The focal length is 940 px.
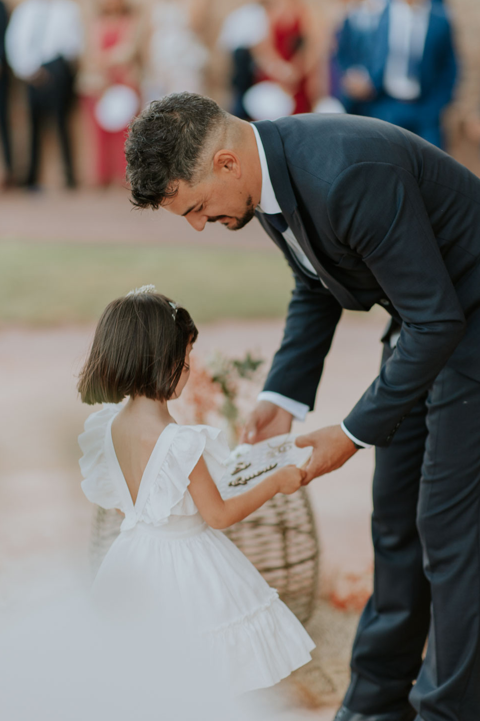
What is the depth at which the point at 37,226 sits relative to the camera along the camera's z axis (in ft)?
30.6

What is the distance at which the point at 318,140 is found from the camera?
1842 millimetres

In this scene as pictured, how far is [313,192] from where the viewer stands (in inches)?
71.5

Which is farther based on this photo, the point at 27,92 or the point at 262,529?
the point at 27,92

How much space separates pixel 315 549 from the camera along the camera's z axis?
9.02 ft

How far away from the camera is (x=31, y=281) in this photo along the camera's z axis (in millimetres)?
7297

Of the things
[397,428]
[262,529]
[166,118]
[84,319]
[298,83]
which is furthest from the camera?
[298,83]

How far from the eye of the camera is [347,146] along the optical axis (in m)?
1.80

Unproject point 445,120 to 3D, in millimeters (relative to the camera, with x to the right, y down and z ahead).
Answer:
(2373, -2774, 10749)

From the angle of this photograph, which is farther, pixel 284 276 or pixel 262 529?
pixel 284 276

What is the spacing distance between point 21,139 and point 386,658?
10241 millimetres

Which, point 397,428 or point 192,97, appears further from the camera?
point 397,428

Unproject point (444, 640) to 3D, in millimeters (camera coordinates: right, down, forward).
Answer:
(437, 596, 2020)

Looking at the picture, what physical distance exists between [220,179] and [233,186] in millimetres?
36

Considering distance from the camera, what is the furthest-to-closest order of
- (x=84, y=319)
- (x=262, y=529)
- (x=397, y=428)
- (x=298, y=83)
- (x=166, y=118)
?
(x=298, y=83)
(x=84, y=319)
(x=262, y=529)
(x=397, y=428)
(x=166, y=118)

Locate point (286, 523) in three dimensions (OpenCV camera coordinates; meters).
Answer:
(0.13, 0.46, 2.68)

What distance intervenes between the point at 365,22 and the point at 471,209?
7.50 meters

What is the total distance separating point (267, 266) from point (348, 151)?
6143 millimetres

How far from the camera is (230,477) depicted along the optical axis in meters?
2.03

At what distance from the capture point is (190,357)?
8.66 ft

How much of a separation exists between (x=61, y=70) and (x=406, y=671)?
31.1ft

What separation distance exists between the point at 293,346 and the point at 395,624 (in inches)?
28.2

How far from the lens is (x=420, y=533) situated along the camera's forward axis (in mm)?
2053
